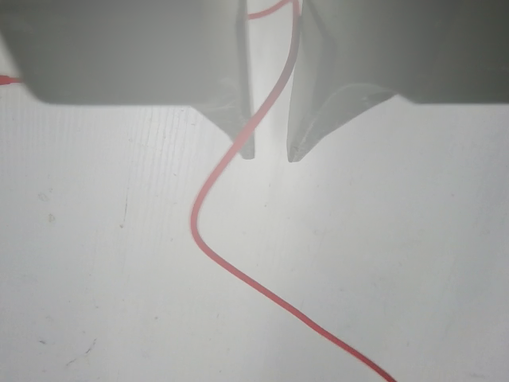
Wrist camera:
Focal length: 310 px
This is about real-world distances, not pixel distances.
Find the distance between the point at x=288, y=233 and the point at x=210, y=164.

6.8 cm

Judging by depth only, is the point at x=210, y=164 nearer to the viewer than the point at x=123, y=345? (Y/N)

Y

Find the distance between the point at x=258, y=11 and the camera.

17.8 cm

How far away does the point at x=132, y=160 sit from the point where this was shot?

19.8 cm

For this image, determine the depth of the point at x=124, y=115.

19.2 cm

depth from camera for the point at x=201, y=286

21.8 cm

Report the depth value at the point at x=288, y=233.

20.8 cm

